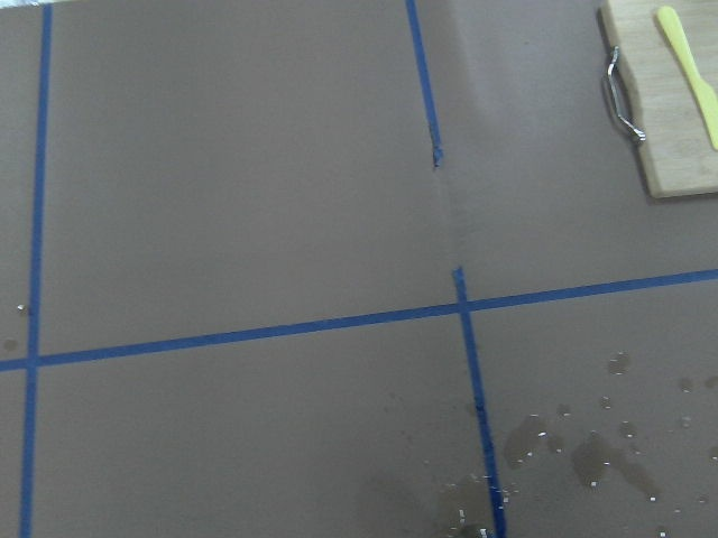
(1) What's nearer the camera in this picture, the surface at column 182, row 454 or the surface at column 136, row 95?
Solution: The surface at column 182, row 454
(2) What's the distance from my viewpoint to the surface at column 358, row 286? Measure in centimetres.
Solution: Approximately 50.3 cm
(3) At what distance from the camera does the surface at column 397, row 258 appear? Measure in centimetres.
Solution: Approximately 51.1 cm
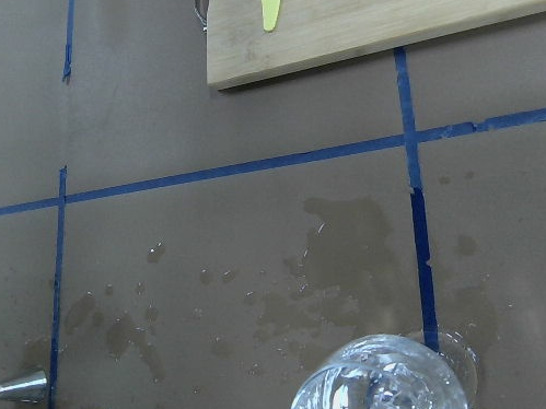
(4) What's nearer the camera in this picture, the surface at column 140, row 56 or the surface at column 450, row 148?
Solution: The surface at column 450, row 148
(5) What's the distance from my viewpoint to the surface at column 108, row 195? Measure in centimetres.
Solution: Approximately 55.7 cm
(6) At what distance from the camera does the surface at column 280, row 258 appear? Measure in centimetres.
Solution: Approximately 45.4 cm
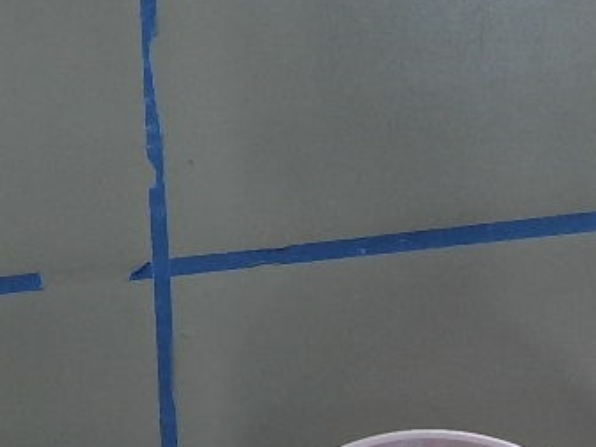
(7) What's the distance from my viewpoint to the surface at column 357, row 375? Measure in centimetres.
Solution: Approximately 42.8 cm
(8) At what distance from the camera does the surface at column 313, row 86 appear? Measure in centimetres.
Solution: Approximately 45.6 cm
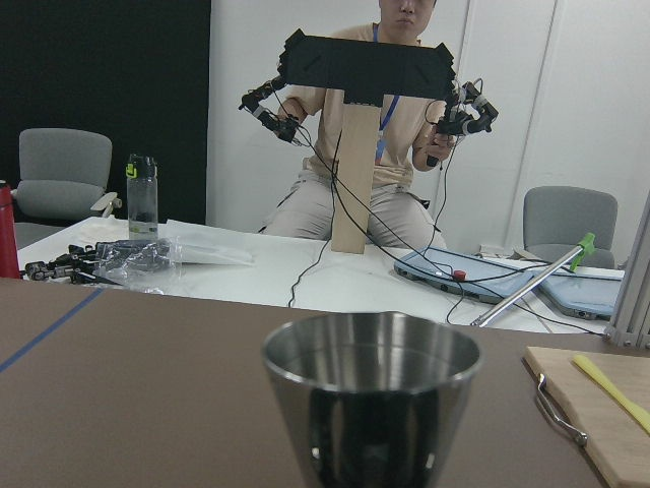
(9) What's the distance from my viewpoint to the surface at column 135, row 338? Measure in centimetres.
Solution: Approximately 59.1 cm
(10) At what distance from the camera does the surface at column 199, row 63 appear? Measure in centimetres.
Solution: Approximately 228.1 cm
